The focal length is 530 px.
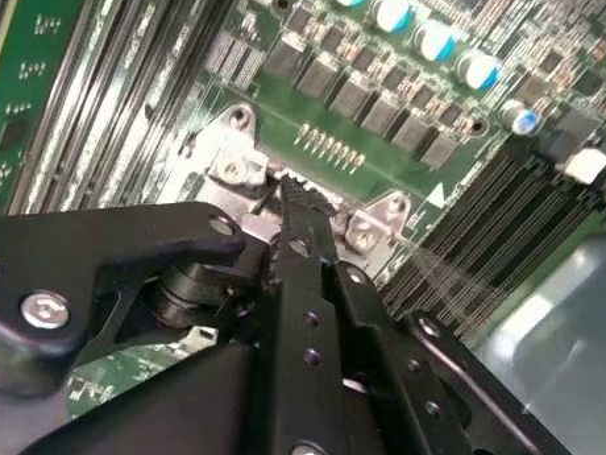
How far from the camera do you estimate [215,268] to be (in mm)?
107

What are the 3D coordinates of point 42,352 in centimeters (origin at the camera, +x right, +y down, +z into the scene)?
(-3.2, 1.5, 6.1)

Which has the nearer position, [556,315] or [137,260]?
[137,260]

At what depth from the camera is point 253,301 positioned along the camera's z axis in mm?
114

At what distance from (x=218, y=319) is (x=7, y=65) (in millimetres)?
73

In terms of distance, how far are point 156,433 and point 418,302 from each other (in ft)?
0.45

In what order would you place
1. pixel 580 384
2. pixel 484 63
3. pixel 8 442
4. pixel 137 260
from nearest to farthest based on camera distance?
pixel 8 442 → pixel 137 260 → pixel 484 63 → pixel 580 384

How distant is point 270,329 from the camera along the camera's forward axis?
8.6 cm

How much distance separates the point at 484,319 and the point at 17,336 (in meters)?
0.17

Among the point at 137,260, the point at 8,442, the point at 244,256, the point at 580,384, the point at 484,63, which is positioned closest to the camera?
the point at 8,442

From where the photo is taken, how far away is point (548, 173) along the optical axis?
0.15 meters

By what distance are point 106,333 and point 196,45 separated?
8.3cm

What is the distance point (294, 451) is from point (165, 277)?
0.05m

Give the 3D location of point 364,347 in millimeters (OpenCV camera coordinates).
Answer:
(12, 23, 101)

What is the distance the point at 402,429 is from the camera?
0.08 metres

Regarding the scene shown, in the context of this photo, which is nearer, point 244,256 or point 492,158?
point 244,256

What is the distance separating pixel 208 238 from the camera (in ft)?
0.35

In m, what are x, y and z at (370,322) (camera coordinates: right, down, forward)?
(0.014, 0.020, 0.109)

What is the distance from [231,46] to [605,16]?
99 millimetres

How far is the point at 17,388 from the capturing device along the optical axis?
0.06 meters

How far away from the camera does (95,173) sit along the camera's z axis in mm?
153

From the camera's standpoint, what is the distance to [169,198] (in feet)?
0.52

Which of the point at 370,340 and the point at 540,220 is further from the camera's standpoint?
the point at 540,220
